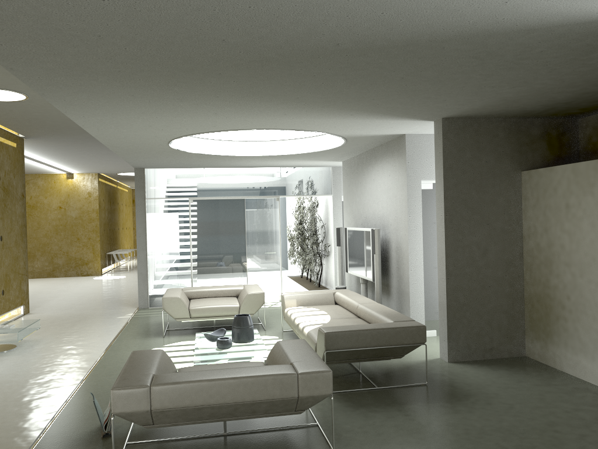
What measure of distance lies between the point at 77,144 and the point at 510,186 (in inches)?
335

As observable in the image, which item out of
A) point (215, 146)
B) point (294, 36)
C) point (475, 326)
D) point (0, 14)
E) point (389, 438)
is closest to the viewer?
point (0, 14)

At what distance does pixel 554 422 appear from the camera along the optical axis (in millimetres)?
4006

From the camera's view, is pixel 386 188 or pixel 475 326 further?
pixel 386 188

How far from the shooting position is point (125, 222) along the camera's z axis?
2224cm

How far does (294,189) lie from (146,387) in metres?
7.41

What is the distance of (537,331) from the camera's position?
18.6 ft

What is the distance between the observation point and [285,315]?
7.05 meters

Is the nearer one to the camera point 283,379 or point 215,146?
point 283,379

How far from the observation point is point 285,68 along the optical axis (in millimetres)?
3684

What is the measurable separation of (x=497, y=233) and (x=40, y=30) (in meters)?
4.87

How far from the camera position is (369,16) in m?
2.77

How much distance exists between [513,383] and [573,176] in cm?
209

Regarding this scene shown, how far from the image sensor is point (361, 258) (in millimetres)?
8050

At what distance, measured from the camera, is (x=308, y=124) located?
590cm

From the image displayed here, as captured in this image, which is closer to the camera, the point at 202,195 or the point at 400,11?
the point at 400,11

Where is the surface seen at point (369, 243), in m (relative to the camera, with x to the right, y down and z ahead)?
(1.04, 0.28, 7.60)

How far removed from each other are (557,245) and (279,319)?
455 cm

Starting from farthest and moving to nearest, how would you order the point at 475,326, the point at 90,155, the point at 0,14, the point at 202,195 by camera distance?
the point at 90,155, the point at 202,195, the point at 475,326, the point at 0,14

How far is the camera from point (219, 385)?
3451 mm

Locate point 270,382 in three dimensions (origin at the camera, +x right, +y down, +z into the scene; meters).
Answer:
(-0.20, 1.07, 3.51)

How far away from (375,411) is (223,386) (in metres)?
1.53

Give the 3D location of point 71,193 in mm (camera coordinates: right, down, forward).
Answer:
(-7234, -975, 16471)
